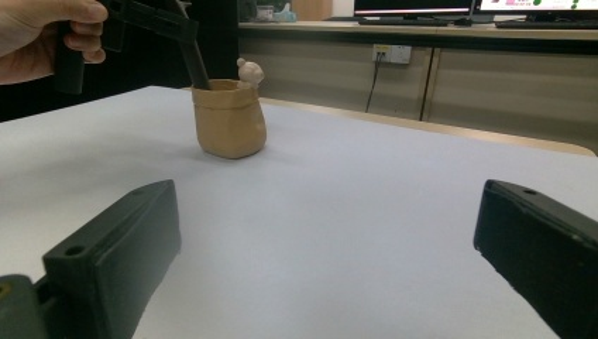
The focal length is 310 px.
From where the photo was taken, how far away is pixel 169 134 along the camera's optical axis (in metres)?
0.42

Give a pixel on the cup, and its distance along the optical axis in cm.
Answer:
(230, 119), 33.3 cm

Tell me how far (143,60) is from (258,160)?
101.2cm

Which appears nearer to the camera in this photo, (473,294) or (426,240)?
(473,294)

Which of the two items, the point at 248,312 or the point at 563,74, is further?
the point at 563,74

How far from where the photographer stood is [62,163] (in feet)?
1.16

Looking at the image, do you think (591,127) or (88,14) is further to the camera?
(591,127)

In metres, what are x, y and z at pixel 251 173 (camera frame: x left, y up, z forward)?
(0.050, -0.004, 0.326)

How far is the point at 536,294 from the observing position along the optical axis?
0.237 ft

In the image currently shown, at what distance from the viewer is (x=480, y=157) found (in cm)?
34.9

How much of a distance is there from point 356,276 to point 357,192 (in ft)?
0.33

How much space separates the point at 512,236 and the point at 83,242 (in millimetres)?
97

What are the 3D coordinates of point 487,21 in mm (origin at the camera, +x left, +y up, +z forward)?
(-904, 704, 1456)

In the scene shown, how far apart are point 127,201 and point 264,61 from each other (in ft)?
5.84

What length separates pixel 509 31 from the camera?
3.799 feet

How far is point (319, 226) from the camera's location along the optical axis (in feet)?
0.81

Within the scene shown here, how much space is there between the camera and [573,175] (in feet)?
1.02

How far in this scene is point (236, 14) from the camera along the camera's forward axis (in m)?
1.34
